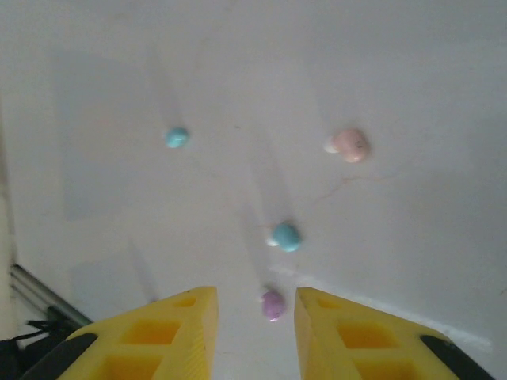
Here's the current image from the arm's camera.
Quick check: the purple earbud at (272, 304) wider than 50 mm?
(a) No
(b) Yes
a
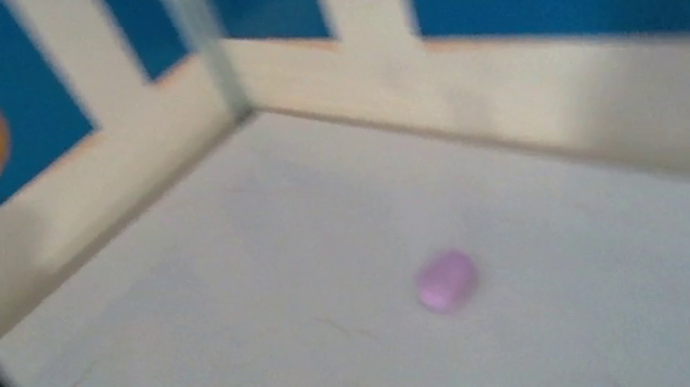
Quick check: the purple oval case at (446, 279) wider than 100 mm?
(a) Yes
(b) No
b
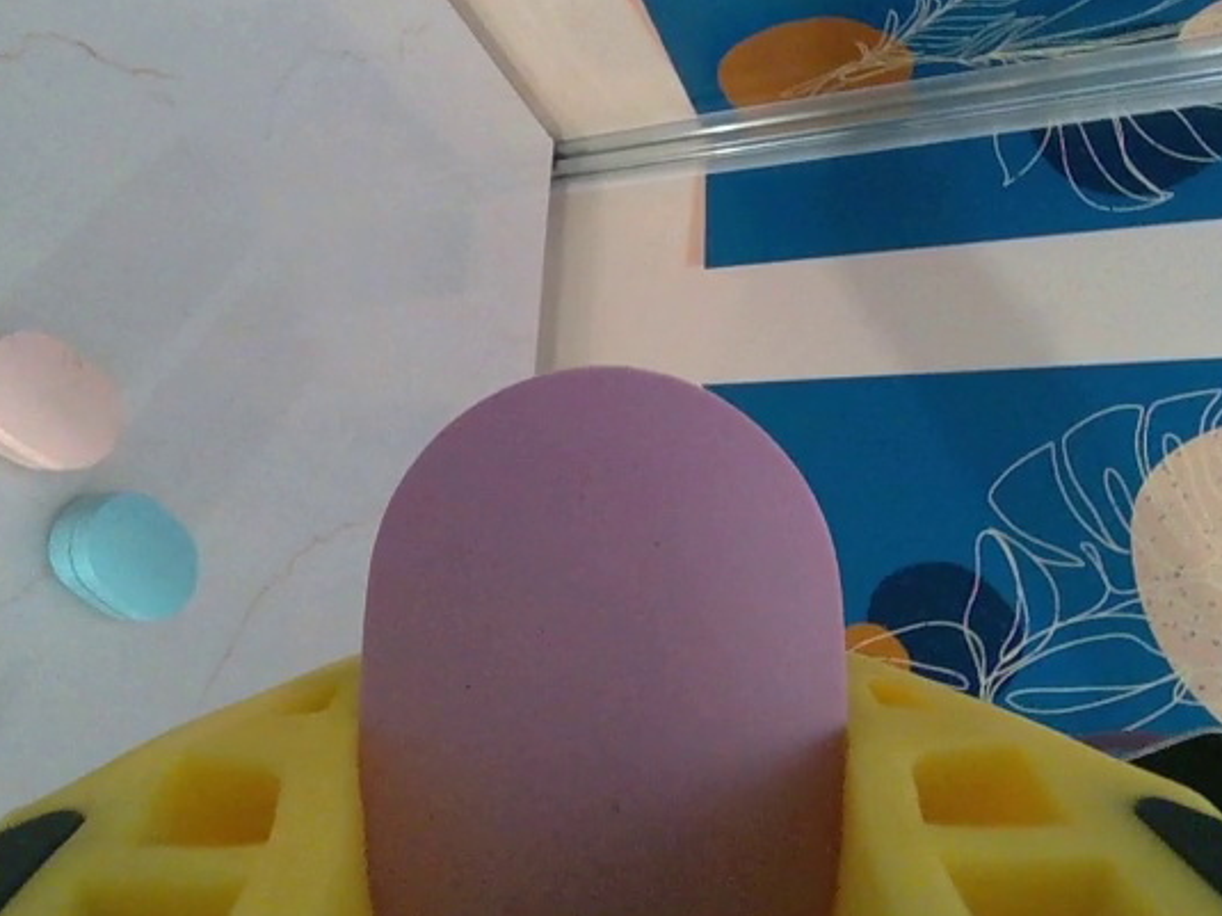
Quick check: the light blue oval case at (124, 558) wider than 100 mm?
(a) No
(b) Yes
a
